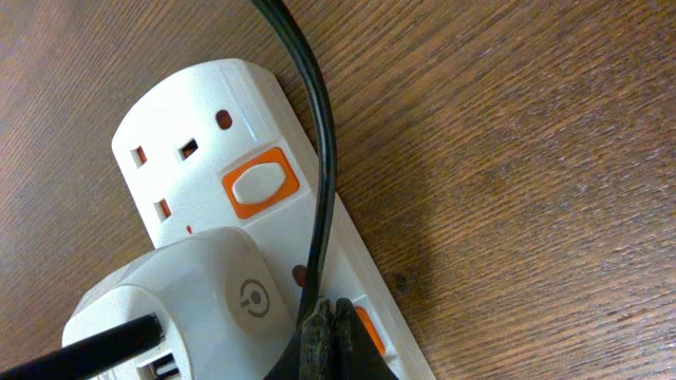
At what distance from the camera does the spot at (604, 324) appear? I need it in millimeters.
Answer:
92 millimeters
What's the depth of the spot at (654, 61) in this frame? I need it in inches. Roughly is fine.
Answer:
3 inches
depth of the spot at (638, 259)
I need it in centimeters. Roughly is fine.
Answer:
9 centimeters
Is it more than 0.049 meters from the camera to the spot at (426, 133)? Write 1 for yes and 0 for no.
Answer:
1
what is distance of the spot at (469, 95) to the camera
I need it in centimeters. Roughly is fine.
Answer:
10 centimeters
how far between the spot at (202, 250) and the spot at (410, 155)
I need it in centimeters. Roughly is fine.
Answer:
7 centimeters
